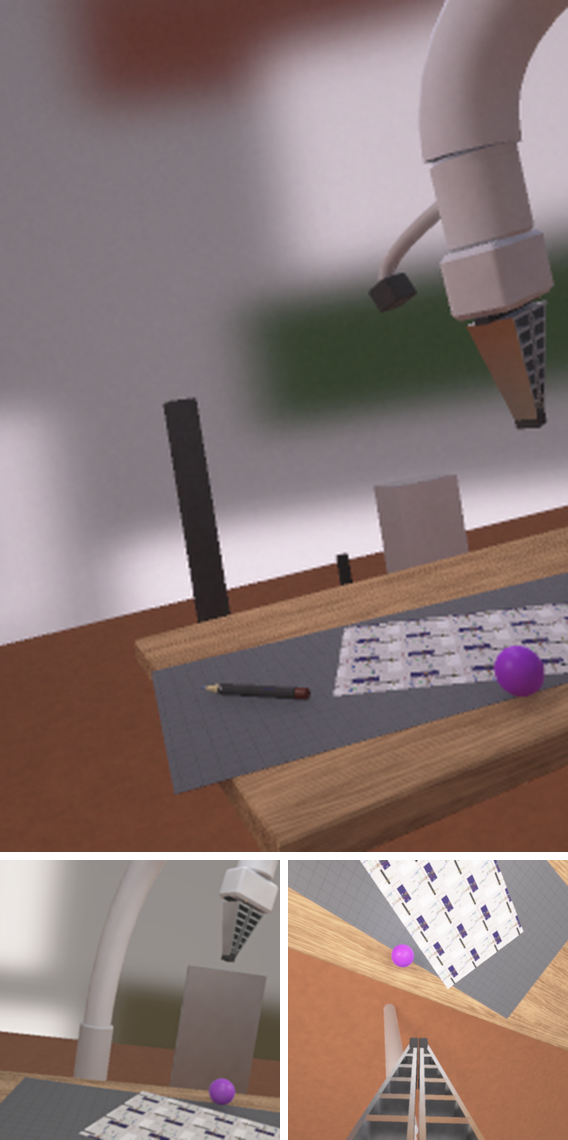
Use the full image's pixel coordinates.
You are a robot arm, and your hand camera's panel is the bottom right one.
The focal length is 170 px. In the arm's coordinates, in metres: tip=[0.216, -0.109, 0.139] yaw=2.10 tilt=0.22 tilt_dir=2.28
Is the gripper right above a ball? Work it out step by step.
Ball: at (402, 956)
Where the gripper would land: (395, 980)
Error right in the picture ≈ 0.010 m
Error up in the picture ≈ 0.054 m
Picture right, in the arm's axes = (cos(yaw), sin(yaw)) = (cos(2.10), sin(2.10)) = (-0.505, 0.863)
Picture up, in the arm's axes = (-sin(yaw), cos(yaw)) = (-0.863, -0.505)
Move = error right · picture right + error up · picture up = 0.010 · (-0.505, 0.863) + 0.054 · (-0.863, -0.505) = (-0.052, -0.019) m
Goal = tip + move = (0.216, -0.109) + (-0.052, -0.019) = (0.164, -0.128) m
Distance to move = √((-0.052)² + (-0.019)²) = 0.055 m
Lined up (within 0.02 m)? 0.055 ≥ 0.02, so no
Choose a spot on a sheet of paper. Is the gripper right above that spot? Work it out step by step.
Sheet of paper: at (449, 910)
Where the gripper would land: (395, 980)
Error right in the picture ≈ 0.109 m
Error up in the picture ≈ 0.138 m
Picture right, in the arm's axes = (cos(yaw), sin(yaw)) = (cos(2.10), sin(2.10)) = (-0.505, 0.863)
Picture up, in the arm's axes = (-sin(yaw), cos(yaw)) = (-0.863, -0.505)
Move = error right · picture right + error up · picture up = 0.109 · (-0.505, 0.863) + 0.138 · (-0.863, -0.505) = (-0.174, 0.024) m
Goal = tip + move = (0.216, -0.109) + (-0.174, 0.024) = (0.042, -0.085) m
Distance to move = √((-0.174)² + 0.024²) = 0.176 m
Lined up (within 0.02 m)? 0.176 ≥ 0.02, so no
